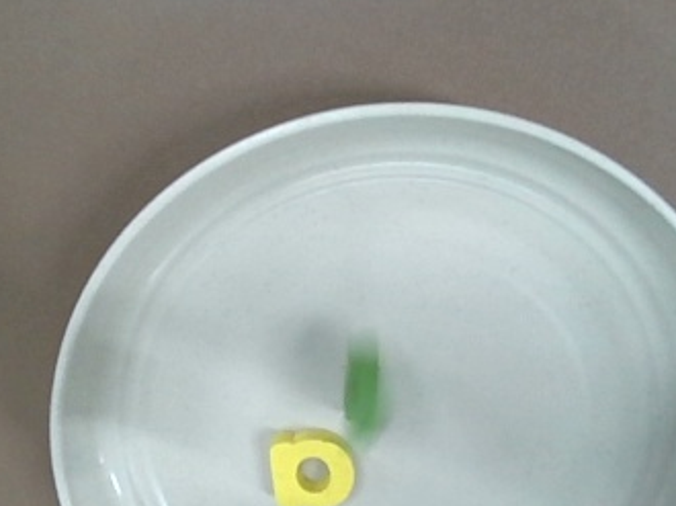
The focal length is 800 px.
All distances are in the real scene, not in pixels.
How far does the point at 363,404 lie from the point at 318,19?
4.33 inches

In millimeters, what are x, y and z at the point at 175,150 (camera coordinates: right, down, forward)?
(-46, -28, 228)

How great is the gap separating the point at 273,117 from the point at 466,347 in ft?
0.281

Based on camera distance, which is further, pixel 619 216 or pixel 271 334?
pixel 271 334

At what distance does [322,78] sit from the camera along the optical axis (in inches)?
8.76

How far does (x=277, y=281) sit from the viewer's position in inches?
9.00

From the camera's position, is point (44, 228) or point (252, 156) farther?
point (44, 228)

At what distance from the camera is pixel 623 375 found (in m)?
0.230

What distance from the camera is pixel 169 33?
22.1 cm

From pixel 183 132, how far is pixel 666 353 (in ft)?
0.493

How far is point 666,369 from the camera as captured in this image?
0.738 feet

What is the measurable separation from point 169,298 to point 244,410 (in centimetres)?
4.2

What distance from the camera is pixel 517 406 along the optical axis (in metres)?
0.236

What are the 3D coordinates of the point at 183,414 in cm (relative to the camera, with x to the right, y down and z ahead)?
(-4.7, 4.9, 23.8)

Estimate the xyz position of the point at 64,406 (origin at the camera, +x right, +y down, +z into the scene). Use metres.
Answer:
(-0.077, 0.043, 0.220)

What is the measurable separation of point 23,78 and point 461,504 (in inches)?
7.09

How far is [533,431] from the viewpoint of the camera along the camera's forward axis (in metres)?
0.238

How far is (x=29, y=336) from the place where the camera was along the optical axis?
24.2 cm

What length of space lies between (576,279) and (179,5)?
132mm

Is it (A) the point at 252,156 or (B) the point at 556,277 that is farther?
(B) the point at 556,277

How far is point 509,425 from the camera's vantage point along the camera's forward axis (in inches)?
9.35
